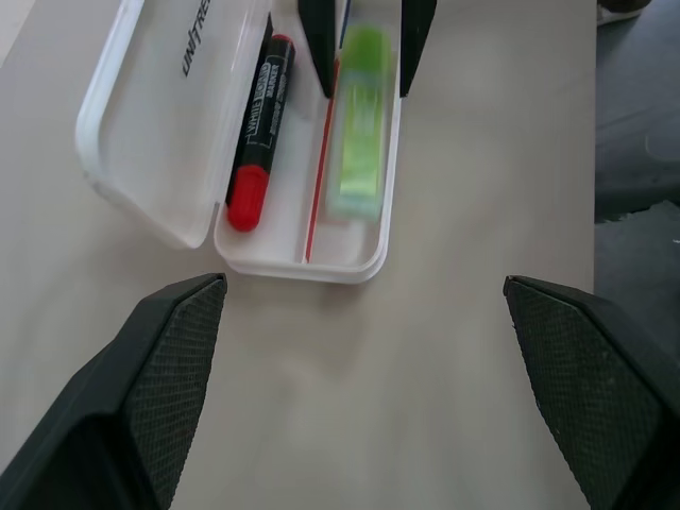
Question: How far is the surface at (261, 174) from where the picture was taken in centimetres?
Answer: Close to 20.7 cm.

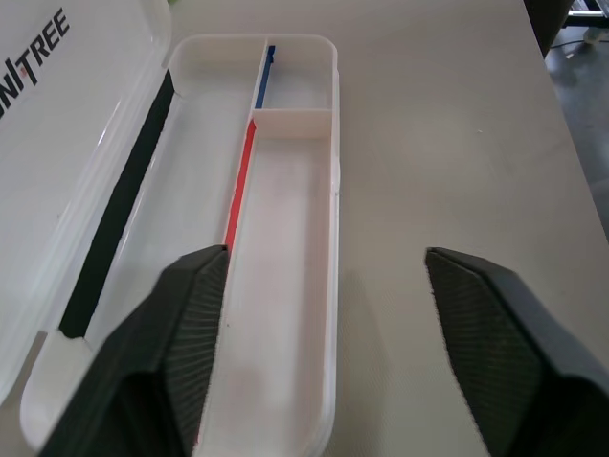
Question: How far is the surface at (197, 88) from where the picture was taken in centimetres?
Answer: Close to 20.4 cm.

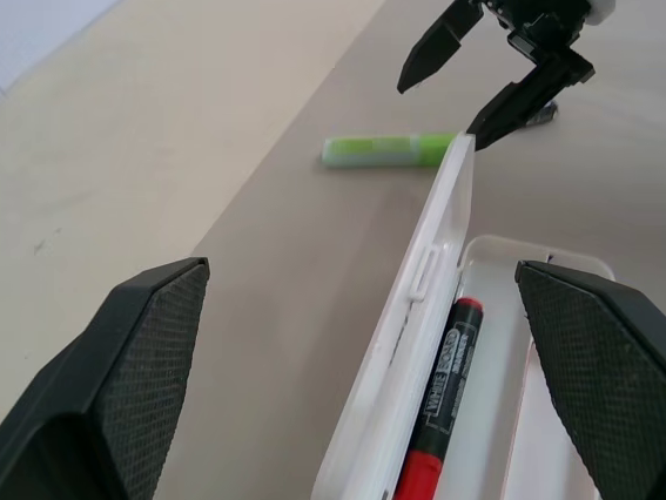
Question: How far is the surface at (457, 5) from where the picture was taken in centimetres?
Answer: Close to 29.9 cm.

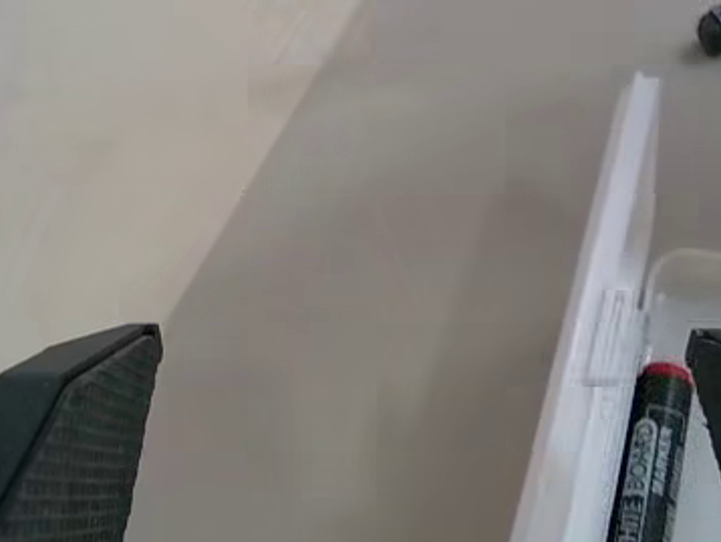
Question: How far is the surface at (109, 136) from where the picture was taken in centimetres?
Answer: Close to 41.9 cm.

